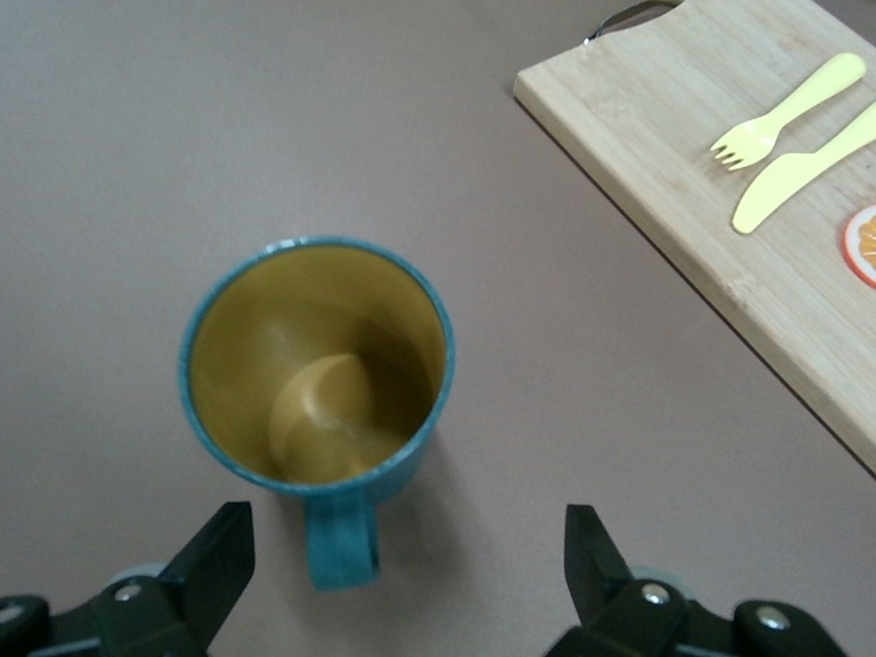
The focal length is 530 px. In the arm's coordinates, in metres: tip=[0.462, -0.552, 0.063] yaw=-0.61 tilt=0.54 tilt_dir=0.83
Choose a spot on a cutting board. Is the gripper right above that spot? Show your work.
Cutting board: at (637, 101)
Going straight down, the gripper lands at: (407, 549)
Gap right in the image ≈ 0.142 m
Gap up in the image ≈ 0.258 m
Image right, in the arm's axes = (cos(yaw), sin(yaw)) = (cos(-0.61), sin(-0.61)) = (0.820, -0.573)
Image up, in the arm's axes = (-sin(yaw), cos(yaw)) = (0.573, 0.820)
Move = gap right * image right + gap up * image up = 0.142 * (0.820, -0.573) + 0.258 * (0.573, 0.820) = (0.264, 0.130) m
Goal = tip + move = (0.462, -0.552) + (0.264, 0.130) = (0.726, -0.422) m
Distance to move = sqrt(0.264^2 + 0.130^2) = 0.294 m
Lined up (within 0.02 m)? 0.294 >= 0.02, so no
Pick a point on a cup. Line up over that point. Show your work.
Cup: at (318, 355)
Going straight down, the gripper lands at: (407, 549)
Gap right in the image ≈ -0.041 m
Gap up in the image ≈ 0.081 m
Image right, in the arm's axes = (cos(yaw), sin(yaw)) = (cos(-0.61), sin(-0.61)) = (0.820, -0.573)
Image up, in the arm's axes = (-sin(yaw), cos(yaw)) = (0.573, 0.820)
Move = gap right * image right + gap up * image up = -0.041 * (0.820, -0.573) + 0.081 * (0.573, 0.820) = (0.013, 0.090) m
Goal = tip + move = (0.462, -0.552) + (0.013, 0.090) = (0.475, -0.462) m
Distance to move = sqrt(0.013^2 + 0.090^2) = 0.091 m
Lined up before moving (within 0.02 m)? 0.091 >= 0.02, so no
